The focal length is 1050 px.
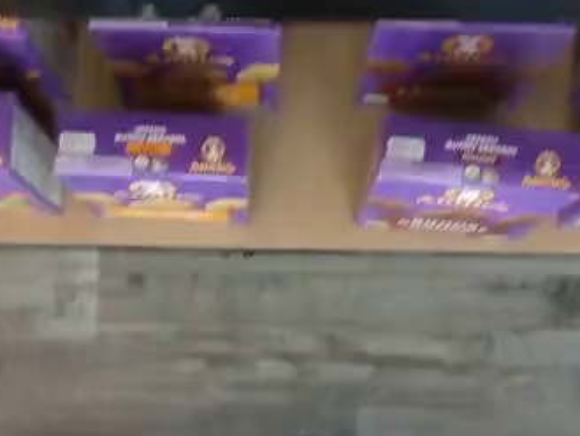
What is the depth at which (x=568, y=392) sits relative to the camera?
98.2 cm

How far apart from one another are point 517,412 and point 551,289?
0.12 m

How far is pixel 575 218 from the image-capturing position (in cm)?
89.8

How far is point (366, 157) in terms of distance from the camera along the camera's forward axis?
94.0cm

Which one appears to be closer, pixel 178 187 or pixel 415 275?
pixel 178 187

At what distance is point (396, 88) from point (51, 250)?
36.0cm

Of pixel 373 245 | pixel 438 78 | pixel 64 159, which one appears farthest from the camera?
pixel 373 245

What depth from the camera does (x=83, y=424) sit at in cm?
97.2

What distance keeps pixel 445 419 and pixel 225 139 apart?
38.3cm

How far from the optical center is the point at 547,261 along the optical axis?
100.1 cm

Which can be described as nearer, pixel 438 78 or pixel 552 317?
pixel 438 78

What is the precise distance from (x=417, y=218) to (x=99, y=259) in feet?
1.03

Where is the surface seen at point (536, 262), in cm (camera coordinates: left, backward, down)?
(-22.8, -100.1, 4.2)

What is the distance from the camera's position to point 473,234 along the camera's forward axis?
2.988 feet

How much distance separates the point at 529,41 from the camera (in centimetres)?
77.6

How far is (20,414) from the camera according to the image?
973 millimetres

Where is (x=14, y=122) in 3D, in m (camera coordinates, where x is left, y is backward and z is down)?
(0.196, -0.751, -0.068)

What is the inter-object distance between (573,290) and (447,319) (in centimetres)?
11.7

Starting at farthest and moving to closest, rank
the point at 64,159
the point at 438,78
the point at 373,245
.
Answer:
the point at 373,245 > the point at 438,78 > the point at 64,159

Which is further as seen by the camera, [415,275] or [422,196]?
[415,275]

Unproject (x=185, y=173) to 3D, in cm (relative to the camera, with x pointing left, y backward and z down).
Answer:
(7.3, -74.0, -3.1)

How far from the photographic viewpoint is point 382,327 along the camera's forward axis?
99.0cm

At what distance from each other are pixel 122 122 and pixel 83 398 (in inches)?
13.33
